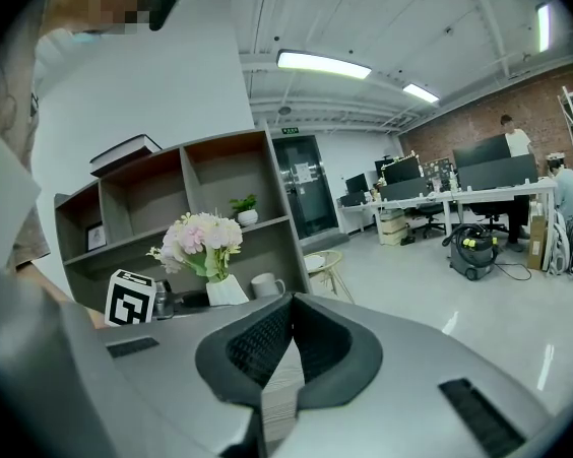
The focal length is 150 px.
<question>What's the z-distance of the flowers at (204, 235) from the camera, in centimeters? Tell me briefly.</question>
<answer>In this image, the depth of the flowers at (204, 235) is roughly 18.9 centimeters.</answer>
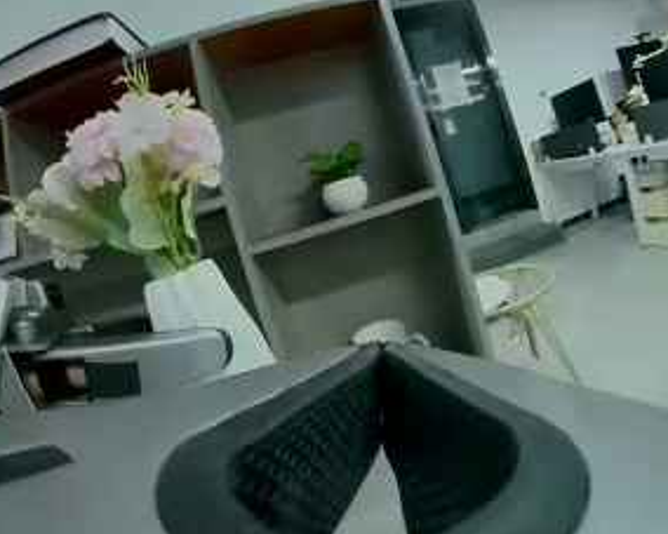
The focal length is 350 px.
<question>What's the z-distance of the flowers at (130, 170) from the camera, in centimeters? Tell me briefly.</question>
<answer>In this image, the depth of the flowers at (130, 170) is roughly 17.3 centimeters.</answer>
